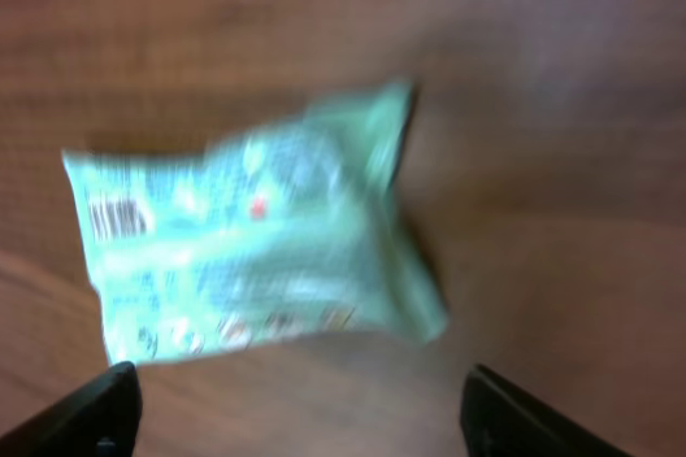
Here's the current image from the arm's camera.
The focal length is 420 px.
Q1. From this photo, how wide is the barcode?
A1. 0.6 inches.

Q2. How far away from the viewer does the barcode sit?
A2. 6.2 inches.

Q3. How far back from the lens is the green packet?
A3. 5.6 inches.

